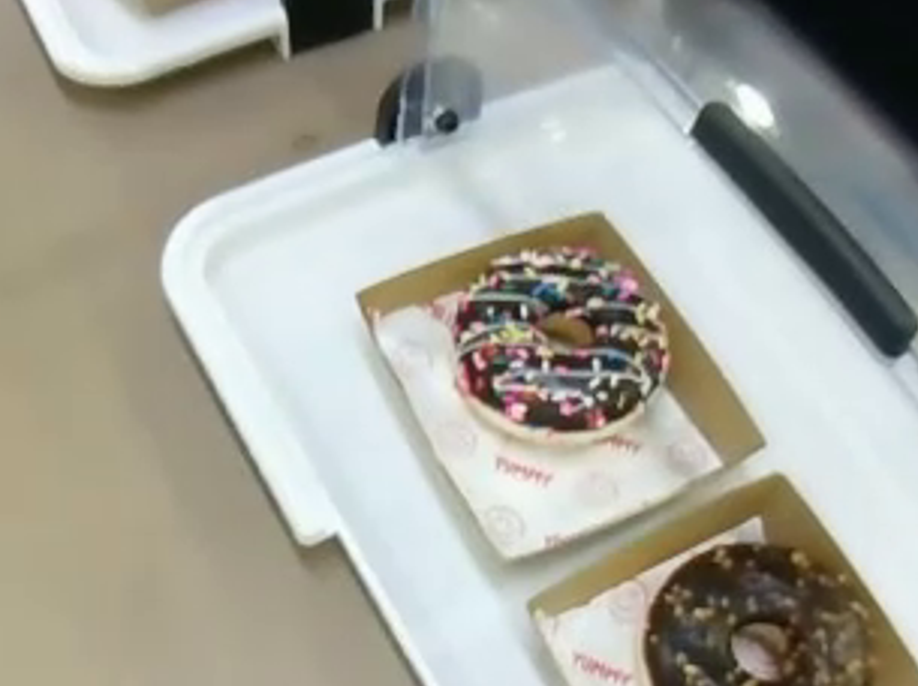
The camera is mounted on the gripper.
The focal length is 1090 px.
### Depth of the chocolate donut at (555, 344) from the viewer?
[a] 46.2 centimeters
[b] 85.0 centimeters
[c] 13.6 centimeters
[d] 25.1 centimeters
[a]

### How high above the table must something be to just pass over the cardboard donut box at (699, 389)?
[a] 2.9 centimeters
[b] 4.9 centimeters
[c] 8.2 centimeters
[a]

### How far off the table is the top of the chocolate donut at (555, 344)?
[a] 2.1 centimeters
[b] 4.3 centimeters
[b]

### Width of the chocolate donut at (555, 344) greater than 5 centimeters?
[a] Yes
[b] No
[a]

